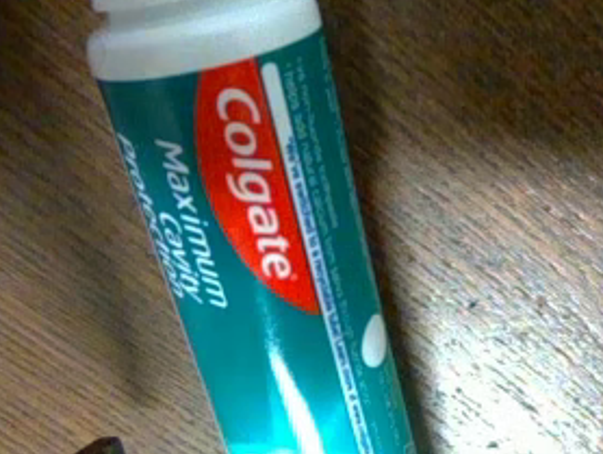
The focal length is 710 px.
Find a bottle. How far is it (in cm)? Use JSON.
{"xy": [207, 48], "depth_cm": 6.0}
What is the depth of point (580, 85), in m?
0.079
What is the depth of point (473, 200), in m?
0.086
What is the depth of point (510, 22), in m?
0.077
